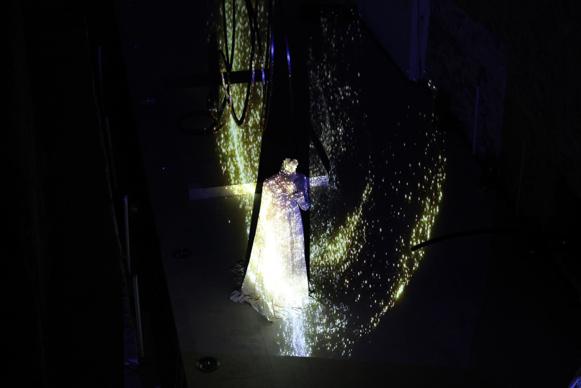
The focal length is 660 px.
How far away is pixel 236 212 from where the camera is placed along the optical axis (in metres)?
6.75

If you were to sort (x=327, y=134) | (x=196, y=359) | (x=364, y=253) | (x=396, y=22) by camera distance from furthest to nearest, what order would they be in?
(x=396, y=22), (x=327, y=134), (x=364, y=253), (x=196, y=359)

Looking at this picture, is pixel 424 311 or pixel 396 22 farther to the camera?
pixel 396 22

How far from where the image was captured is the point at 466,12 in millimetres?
7648

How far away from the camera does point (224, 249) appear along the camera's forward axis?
621cm

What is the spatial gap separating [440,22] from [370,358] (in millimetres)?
5007

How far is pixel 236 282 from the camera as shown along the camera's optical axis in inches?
228

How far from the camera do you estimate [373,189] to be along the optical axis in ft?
23.3

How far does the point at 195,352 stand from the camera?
199 inches

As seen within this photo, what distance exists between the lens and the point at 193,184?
7152 mm

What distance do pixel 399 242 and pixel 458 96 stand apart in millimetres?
2697

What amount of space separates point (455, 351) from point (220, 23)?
7809mm

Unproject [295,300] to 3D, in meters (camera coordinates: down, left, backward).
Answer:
(0.88, -0.04, -5.51)

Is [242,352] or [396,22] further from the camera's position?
[396,22]

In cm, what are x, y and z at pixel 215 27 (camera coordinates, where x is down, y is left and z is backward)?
(-279, 126, -1109)

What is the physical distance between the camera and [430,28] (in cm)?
880

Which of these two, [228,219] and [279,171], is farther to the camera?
[228,219]

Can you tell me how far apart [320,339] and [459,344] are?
1.09m

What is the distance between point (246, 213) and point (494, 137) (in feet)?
9.46

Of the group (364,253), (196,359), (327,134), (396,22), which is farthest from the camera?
(396,22)

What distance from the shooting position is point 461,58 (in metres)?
7.93

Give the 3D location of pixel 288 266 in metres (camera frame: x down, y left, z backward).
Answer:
(0.58, 0.02, -5.34)

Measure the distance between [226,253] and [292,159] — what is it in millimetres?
1567
